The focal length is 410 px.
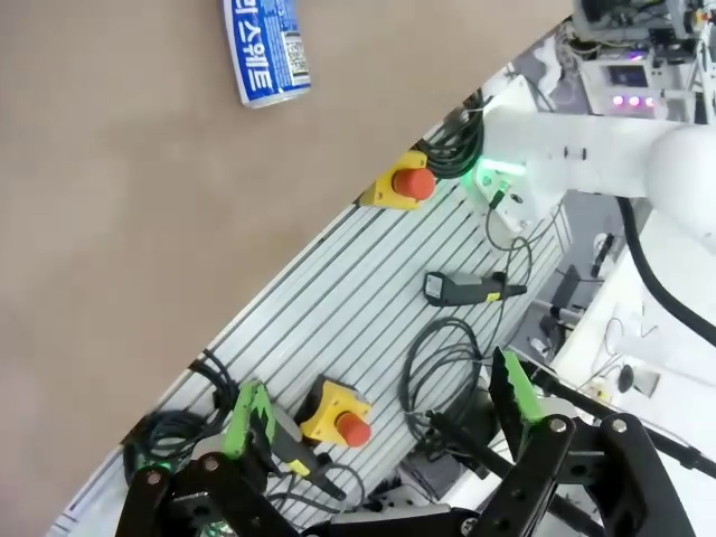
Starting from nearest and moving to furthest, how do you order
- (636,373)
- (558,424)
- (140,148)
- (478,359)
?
1. (558,424)
2. (140,148)
3. (478,359)
4. (636,373)

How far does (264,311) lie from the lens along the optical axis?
50.1 centimetres

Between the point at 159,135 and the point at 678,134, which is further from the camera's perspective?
the point at 678,134

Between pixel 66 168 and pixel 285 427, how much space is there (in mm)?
413

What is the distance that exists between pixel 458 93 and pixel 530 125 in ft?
0.655

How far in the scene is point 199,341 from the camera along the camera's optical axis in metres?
0.323

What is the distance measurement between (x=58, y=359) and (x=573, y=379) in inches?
35.58

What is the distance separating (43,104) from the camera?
20.6 centimetres

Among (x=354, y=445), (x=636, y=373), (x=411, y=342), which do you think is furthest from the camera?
(x=636, y=373)

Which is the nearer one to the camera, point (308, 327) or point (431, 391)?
point (308, 327)

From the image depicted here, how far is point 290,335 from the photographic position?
1.737 feet

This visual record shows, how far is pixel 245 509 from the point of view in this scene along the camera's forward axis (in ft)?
0.259

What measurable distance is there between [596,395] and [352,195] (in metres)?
0.887

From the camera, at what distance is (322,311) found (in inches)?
21.46

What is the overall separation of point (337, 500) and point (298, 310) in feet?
1.196

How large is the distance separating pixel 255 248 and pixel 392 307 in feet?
1.033

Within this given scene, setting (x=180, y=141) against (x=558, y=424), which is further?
(x=180, y=141)

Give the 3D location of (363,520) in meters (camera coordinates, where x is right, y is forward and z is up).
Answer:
(0.001, 0.076, -0.052)

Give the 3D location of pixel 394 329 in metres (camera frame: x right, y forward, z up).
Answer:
(0.054, 0.623, -0.083)

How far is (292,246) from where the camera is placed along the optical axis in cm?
34.8

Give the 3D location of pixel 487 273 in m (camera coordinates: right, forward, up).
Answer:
(0.228, 0.703, 0.003)

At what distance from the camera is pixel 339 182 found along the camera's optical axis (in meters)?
0.356

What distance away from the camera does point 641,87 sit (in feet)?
5.697
